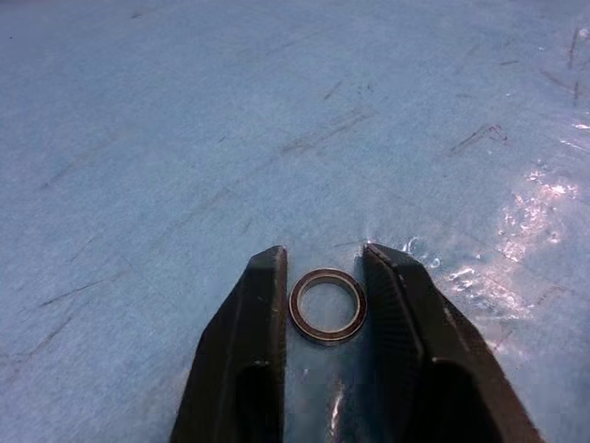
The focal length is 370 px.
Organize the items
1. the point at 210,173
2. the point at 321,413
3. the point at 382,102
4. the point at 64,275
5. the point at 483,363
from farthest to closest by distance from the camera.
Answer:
the point at 382,102, the point at 210,173, the point at 64,275, the point at 321,413, the point at 483,363

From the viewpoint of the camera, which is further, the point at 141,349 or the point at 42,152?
the point at 42,152

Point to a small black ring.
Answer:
[328,306]

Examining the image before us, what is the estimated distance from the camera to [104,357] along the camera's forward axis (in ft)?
0.31

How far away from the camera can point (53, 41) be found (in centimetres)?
19.8

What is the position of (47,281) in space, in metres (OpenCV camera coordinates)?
(-0.075, 0.017, 0.109)

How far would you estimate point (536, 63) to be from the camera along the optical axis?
0.17 metres

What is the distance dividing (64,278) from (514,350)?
12.9 centimetres

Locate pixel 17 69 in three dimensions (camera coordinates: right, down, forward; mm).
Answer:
(-142, -80, 182)

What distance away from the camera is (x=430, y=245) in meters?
0.11

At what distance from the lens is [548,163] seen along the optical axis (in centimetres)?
12.9

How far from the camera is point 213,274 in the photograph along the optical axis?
4.27 inches

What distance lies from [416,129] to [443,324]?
0.10 m

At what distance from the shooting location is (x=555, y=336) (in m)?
0.09

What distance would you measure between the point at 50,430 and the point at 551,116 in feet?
0.64

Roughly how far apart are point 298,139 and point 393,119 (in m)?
0.04

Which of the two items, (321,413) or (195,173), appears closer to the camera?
(321,413)

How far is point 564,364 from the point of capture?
0.09m
